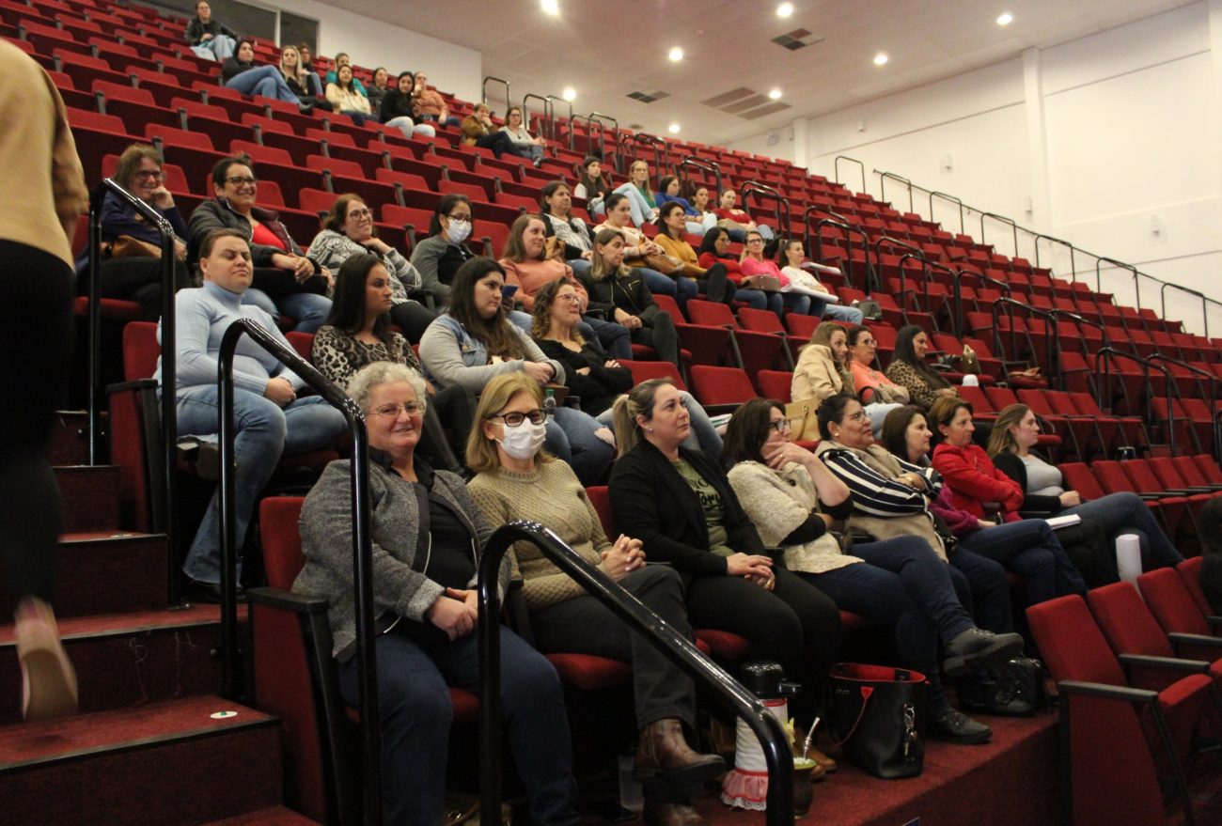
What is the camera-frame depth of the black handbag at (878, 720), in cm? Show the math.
Edges: (880, 665), (880, 779)
Physical span across the line of sight ≈ 26.5 cm
Span in pixels = 779 − 665 = 114 px
Focal length ≈ 910 px
Depth = focal length × physical span / span in pixels = 910 × 26.5 / 114 = 211.5 cm
